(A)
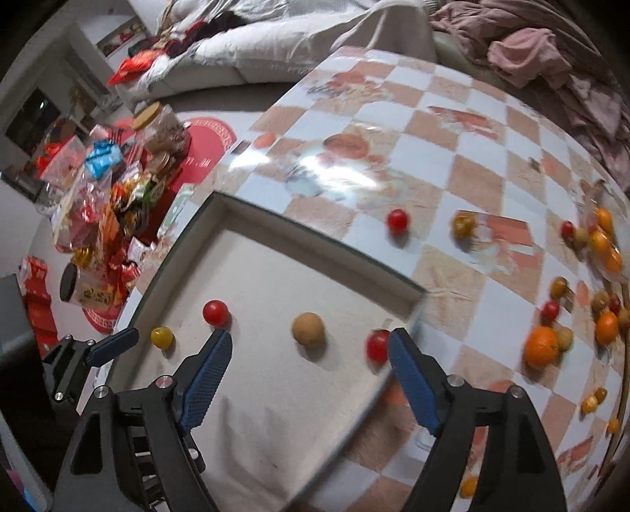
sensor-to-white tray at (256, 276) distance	0.210 metres
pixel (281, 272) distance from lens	0.207 metres
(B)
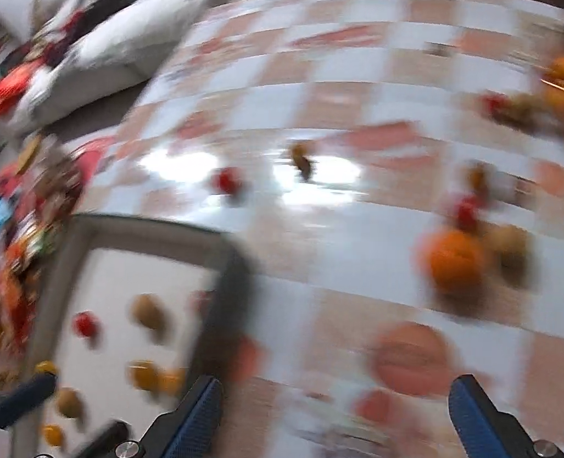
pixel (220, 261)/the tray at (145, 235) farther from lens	The tray at (145, 235)
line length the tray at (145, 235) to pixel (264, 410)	0.176 metres
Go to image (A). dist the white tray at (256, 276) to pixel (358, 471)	0.192 metres
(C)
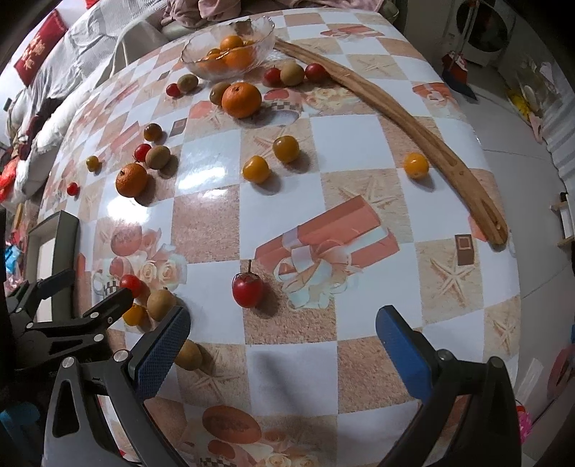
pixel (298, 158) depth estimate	0.174 metres
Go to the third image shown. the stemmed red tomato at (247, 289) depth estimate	0.137 metres
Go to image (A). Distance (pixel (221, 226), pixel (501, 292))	0.278 metres
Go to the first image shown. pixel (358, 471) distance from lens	0.143 metres
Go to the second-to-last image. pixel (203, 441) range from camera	0.089 metres
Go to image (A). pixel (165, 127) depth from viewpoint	0.513 metres
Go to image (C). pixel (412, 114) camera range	0.166 metres
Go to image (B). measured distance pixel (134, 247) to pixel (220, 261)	0.127 metres
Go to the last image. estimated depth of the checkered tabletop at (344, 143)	0.170 metres
